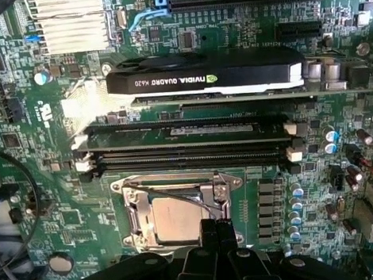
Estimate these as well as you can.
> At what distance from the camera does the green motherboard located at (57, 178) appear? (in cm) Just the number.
25
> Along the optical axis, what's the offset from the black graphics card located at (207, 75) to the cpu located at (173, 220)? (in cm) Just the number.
11
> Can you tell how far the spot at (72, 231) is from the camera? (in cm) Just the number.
27
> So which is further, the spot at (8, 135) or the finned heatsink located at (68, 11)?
spot at (8, 135)
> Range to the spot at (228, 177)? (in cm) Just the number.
24
